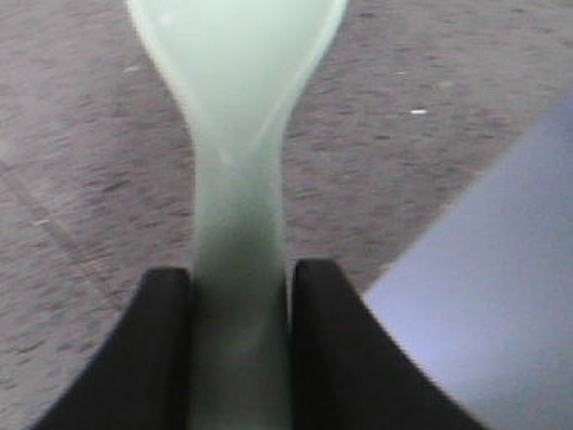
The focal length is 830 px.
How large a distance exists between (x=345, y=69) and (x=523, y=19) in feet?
0.29

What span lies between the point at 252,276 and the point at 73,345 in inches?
8.64

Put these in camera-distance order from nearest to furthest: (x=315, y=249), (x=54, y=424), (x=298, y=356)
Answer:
(x=54, y=424) → (x=298, y=356) → (x=315, y=249)

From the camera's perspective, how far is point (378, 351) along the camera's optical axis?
0.09m

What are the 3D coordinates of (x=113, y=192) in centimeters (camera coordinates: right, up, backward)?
(-7.2, 0.9, -34.1)

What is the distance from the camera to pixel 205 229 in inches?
4.76

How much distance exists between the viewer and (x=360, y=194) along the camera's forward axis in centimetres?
35.4

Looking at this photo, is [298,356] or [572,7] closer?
[298,356]

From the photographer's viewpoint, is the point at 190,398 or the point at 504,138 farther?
the point at 504,138

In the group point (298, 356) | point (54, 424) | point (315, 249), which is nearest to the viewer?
point (54, 424)

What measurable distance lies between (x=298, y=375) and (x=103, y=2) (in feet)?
0.95

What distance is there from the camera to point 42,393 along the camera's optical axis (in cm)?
29.6

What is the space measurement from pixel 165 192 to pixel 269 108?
221 mm

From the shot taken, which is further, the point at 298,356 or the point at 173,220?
the point at 173,220

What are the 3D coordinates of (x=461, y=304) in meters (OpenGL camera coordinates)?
(0.270, -0.137, -1.342)

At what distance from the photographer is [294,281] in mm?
111

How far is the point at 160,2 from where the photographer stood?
5.23 inches

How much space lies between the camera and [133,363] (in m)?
0.09

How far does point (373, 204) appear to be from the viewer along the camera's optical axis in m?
0.35

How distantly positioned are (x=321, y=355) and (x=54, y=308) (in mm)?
253

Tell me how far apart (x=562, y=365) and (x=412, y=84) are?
104.6 centimetres

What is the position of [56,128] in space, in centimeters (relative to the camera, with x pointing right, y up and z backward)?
(-9.7, 3.6, -34.4)

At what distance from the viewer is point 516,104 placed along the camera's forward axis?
1.222 ft
